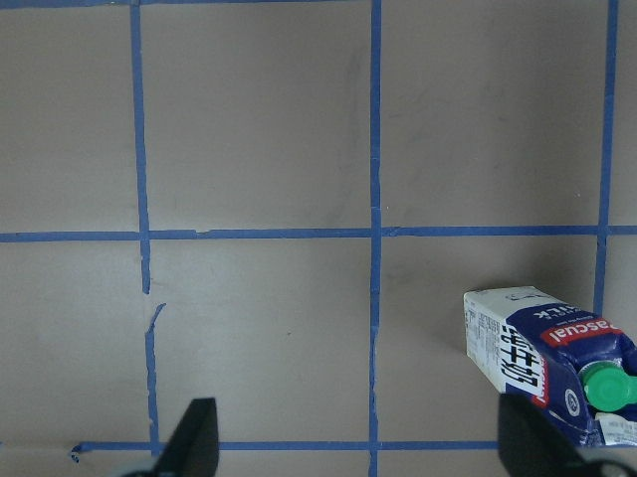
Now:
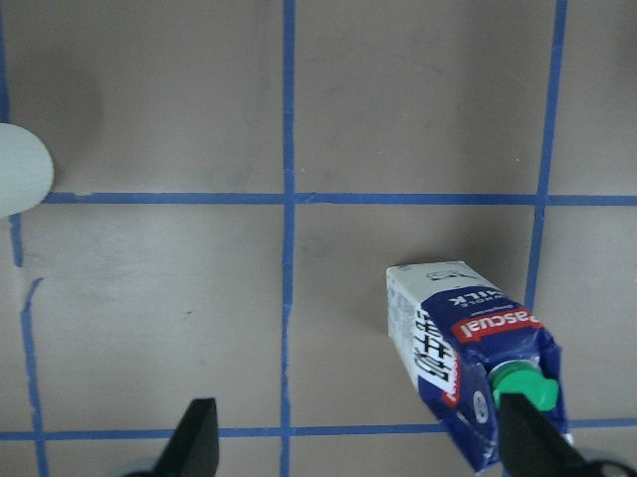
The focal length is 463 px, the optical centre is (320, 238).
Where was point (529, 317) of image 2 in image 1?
[608, 325]
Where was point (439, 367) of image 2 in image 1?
[527, 374]
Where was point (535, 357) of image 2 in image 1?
[618, 358]
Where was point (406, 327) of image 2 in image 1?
[490, 342]
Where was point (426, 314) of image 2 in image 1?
[512, 328]
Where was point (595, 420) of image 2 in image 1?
out of view
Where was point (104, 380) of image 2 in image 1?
[212, 395]
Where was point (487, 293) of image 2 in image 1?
[566, 308]
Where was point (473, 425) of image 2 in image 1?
[565, 419]
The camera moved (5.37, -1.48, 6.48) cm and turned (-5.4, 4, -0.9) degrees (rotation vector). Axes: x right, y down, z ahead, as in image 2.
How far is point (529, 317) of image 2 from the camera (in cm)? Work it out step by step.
Same point in image 1: (608, 325)
Lens distortion: small
Corrected for the turn = (608, 325) rotated by (5.4, -4, 0.9) degrees = (561, 282)
Shift in y = 282 - 317 = -35 px
Pixels from centre = 282 - 238 = 44 px
Depth = (focal length × move down - pixels from centre × move ahead) / shift = (463 × (-1.48) - 44 × 6.48) / (-35) = (-685.24 - 285.12) / (-35) = -970.36 / (-35) = 27.7 cm
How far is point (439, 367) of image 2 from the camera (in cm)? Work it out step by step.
Same point in image 1: (527, 374)
Lens distortion: small
Corrected for the turn = (527, 374) rotated by (5.4, -4, 0.9) degrees = (483, 327)
Shift in x = 483 - 439 = 44 px
Pixels from centre = 483 - 320 = 163 px
Depth = (focal length × move right - pixels from centre × move ahead) / shift = (463 × 5.37 - 163 × 6.48) / 44 = (2486.31 - 1056.24) / 44 = 1430.07 / 44 = 32.5 cm
